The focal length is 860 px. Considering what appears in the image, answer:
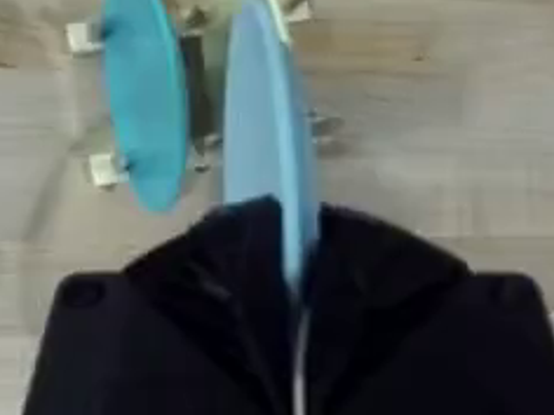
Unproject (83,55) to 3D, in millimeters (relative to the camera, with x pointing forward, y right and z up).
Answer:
(443, -100, 79)

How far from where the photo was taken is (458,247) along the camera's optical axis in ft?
1.622

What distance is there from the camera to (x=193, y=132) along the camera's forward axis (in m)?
0.447

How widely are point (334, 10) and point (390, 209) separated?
116 mm

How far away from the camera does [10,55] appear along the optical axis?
436 millimetres

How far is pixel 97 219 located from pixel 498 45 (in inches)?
9.79

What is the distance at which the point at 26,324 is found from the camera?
0.444m

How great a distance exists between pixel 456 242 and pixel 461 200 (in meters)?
0.024

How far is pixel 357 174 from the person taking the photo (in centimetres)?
48.0

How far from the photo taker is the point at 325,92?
1.554ft

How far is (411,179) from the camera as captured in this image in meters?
0.486

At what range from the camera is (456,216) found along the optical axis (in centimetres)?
49.3

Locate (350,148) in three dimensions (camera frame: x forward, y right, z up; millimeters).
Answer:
(478, 41, 33)

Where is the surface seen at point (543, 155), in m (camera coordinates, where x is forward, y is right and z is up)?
(0.504, 0.157, 0.031)

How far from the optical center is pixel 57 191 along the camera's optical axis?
444 mm
